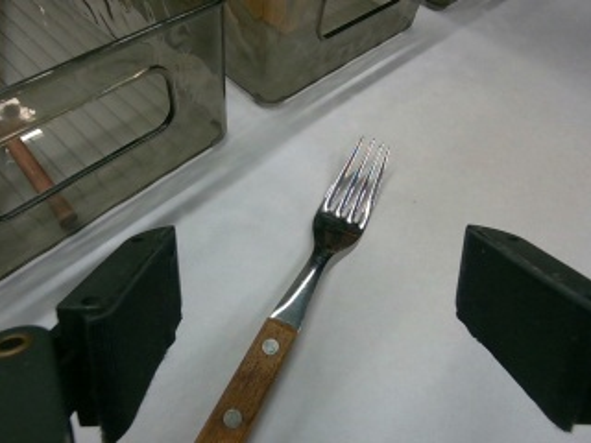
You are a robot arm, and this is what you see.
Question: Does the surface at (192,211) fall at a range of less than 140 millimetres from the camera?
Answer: no

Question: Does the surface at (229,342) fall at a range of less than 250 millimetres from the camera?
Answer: yes

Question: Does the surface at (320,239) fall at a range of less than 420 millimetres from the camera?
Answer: yes

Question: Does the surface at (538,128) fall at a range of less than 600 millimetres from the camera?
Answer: yes

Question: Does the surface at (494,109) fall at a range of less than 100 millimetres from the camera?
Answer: no

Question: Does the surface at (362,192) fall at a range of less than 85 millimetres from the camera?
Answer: no

